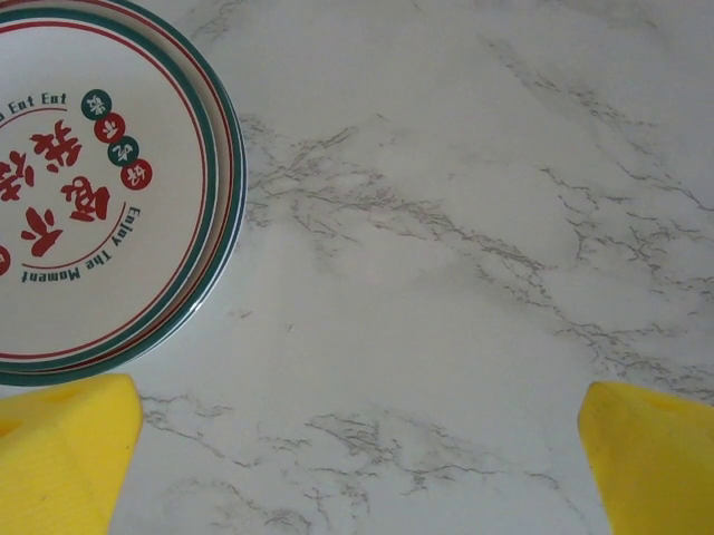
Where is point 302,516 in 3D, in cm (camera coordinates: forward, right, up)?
(22.4, -2.7, -13.0)

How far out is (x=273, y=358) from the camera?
9.12 inches

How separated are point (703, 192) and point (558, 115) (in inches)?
3.43

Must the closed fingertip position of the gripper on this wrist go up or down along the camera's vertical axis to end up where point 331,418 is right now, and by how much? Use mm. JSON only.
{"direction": "down", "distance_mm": 50}

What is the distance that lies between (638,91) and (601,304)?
120mm

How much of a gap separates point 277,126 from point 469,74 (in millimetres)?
111

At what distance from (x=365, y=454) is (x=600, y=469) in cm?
15.6

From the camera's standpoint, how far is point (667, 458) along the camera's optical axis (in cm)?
6.9

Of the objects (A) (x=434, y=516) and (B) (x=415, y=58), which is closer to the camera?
(A) (x=434, y=516)

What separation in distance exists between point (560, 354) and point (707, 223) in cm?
10.7

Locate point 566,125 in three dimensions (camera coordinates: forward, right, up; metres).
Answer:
(0.238, 0.116, 0.077)

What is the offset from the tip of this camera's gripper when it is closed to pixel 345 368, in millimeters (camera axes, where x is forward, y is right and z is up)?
(135, -6, -24)

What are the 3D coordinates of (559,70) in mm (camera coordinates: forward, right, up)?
(241, 113, 108)

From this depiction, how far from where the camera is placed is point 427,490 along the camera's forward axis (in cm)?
22.3

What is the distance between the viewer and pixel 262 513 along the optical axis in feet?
0.74

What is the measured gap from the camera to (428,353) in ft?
0.75

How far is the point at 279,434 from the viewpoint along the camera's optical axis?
228mm

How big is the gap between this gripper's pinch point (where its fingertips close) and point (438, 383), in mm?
143

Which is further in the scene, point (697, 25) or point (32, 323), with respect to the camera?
point (697, 25)

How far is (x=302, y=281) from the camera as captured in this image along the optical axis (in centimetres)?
23.5

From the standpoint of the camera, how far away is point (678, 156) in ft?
0.77

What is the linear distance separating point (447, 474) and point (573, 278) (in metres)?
0.12

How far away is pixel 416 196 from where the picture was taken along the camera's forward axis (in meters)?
0.24

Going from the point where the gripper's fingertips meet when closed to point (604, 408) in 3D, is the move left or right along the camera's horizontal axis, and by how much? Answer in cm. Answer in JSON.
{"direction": "right", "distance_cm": 4.8}
